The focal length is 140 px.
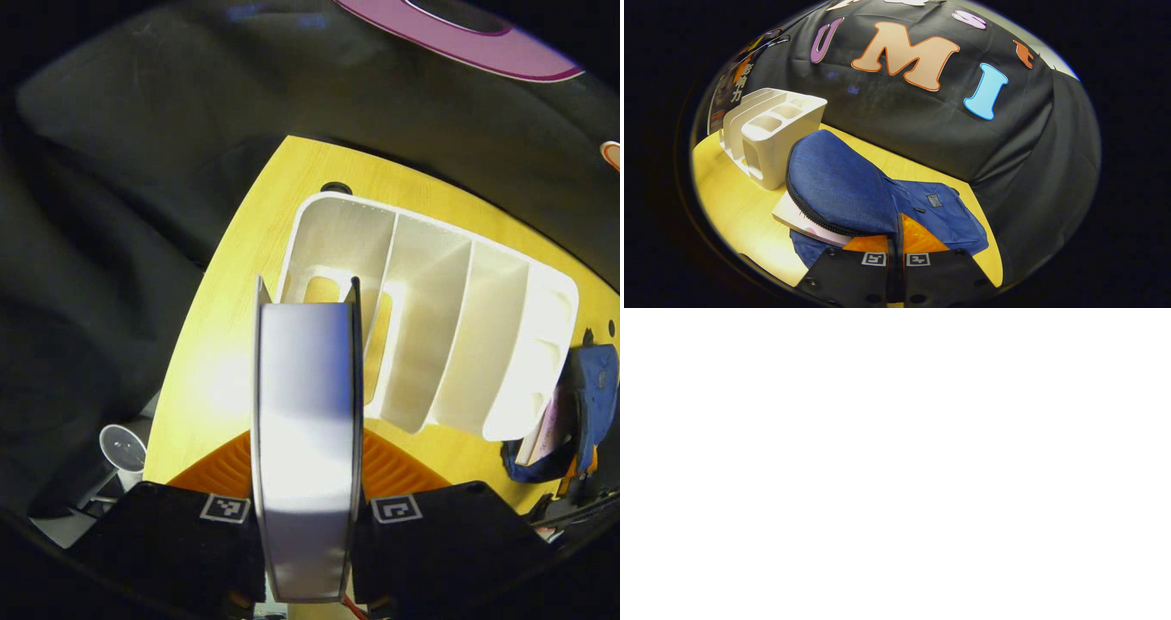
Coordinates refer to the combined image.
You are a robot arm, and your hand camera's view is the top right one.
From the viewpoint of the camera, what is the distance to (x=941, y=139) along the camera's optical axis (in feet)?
1.869

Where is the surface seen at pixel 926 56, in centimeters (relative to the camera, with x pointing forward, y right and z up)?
(38.3, 11.2, 44.9)

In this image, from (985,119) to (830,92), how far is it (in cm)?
72.1

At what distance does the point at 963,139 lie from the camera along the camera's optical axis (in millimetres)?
558

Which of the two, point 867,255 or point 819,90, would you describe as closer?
point 867,255

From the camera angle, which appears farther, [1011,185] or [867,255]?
[1011,185]

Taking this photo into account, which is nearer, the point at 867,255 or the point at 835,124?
the point at 867,255

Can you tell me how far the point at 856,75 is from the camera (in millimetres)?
462

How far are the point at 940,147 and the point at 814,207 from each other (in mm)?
577

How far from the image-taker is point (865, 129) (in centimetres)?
58.9

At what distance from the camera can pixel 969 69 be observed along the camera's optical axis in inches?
15.33

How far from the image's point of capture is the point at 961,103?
47.8 cm

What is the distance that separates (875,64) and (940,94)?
302mm

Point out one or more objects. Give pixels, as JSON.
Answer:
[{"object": "bookshelf", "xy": [769, 128]}, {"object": "dark-covered book", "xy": [724, 98]}, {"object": "pale book", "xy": [795, 213]}]

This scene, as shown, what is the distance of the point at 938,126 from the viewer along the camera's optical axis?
545 mm

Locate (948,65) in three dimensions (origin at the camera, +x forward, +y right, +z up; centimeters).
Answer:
(39.4, 20.4, 41.8)

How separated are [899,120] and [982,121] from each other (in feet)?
1.205

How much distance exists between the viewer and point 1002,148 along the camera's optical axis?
1.791ft
